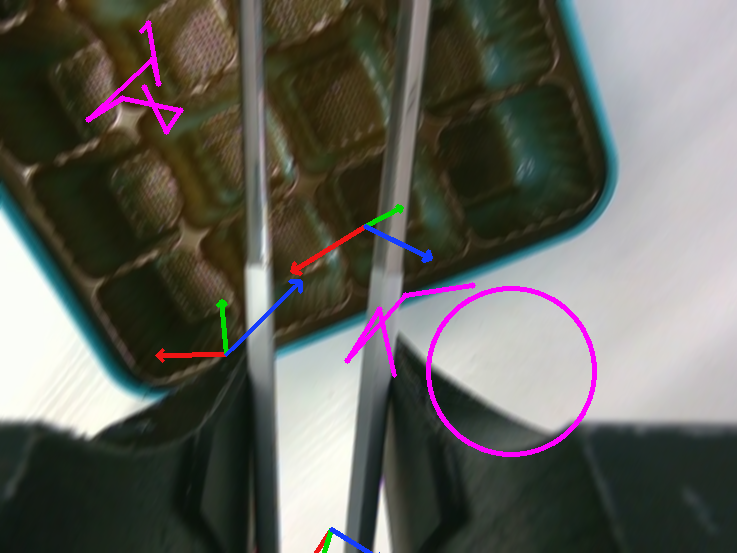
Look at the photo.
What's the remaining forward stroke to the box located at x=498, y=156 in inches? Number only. 3.0
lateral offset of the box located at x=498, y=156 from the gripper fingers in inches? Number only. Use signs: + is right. +2.7
